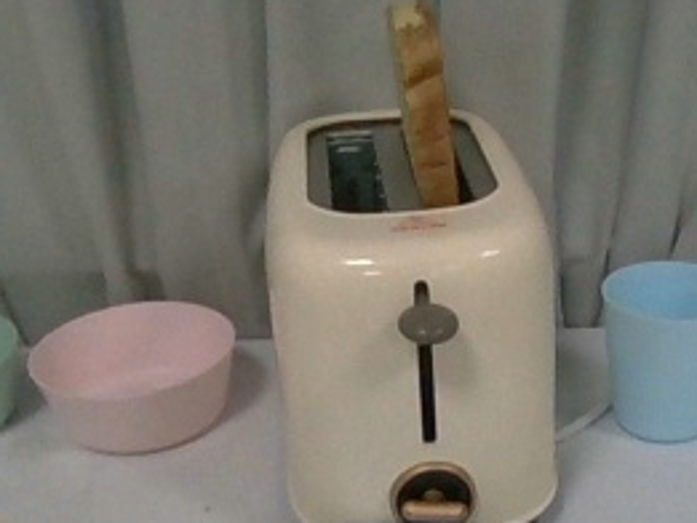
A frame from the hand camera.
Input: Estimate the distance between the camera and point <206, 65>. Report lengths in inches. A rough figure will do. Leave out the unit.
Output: 25
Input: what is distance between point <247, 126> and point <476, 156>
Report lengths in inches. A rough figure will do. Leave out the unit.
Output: 6
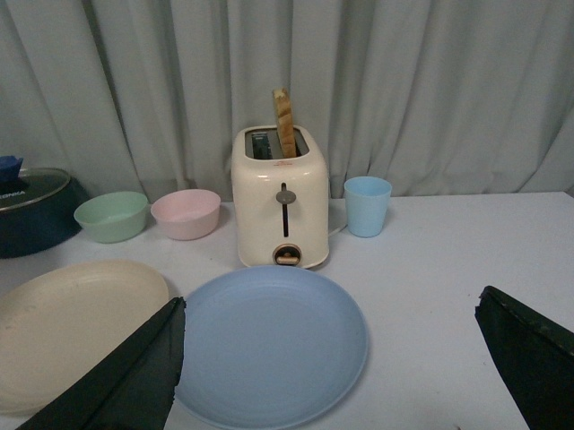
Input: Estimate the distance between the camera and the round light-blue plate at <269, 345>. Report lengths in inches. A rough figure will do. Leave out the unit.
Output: 16
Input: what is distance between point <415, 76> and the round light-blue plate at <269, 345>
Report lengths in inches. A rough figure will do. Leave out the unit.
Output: 19
